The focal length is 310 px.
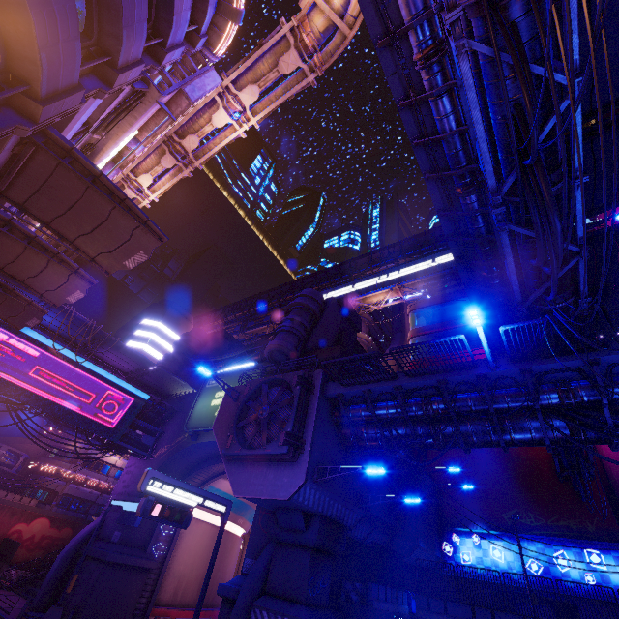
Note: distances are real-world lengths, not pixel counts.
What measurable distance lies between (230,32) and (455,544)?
3626cm

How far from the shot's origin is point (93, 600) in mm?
21469

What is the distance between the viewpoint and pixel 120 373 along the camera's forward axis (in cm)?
2647

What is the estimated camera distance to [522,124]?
7.38 m

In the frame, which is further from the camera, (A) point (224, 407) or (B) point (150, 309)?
(B) point (150, 309)

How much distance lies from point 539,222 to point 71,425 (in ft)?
105

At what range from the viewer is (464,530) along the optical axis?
24750 mm

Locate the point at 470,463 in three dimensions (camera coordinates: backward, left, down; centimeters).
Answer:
(-2811, -1463, 1401)

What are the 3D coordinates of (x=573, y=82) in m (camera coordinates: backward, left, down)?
(-4.82, -4.11, -3.54)

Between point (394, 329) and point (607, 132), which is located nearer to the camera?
point (607, 132)

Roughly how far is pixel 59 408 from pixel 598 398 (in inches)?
1251

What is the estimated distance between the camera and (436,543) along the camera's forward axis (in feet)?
80.3

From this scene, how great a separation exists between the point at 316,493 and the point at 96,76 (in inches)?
670

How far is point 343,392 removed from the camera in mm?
15500

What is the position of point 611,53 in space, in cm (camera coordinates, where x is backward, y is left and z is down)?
(-1002, -978, -828)

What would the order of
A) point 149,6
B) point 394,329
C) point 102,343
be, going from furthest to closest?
point 394,329 > point 102,343 > point 149,6

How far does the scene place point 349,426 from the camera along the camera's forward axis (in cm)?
1491

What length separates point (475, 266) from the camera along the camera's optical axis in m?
16.3

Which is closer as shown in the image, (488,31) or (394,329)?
(488,31)

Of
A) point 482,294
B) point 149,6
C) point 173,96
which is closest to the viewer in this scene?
point 149,6

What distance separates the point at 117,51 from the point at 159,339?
5528 cm

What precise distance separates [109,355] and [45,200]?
18144 millimetres

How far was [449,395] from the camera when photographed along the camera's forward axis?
13727mm
